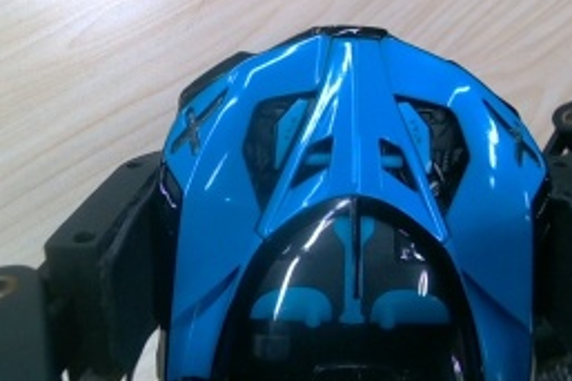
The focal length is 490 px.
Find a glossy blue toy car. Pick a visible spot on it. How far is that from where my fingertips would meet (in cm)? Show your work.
Where the fingertips would meet: at (335, 181), depth ≈ 11.4 cm
Glossy blue toy car: at (354, 179), depth ≈ 7.2 cm
Forward = object depth − fingertip depth = 7.2 − 11.4 = -4.2 cm
Right of the fingertips ≈ -0.1 cm
Down from the fingertips ≈ -0.3 cm
Distance = √(forward² + right² + down²) = √((-4.2)² + (-0.1)² + (-0.3)²) = 4.2 cm
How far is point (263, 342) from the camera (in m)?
0.069
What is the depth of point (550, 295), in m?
0.078
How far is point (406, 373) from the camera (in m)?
0.067
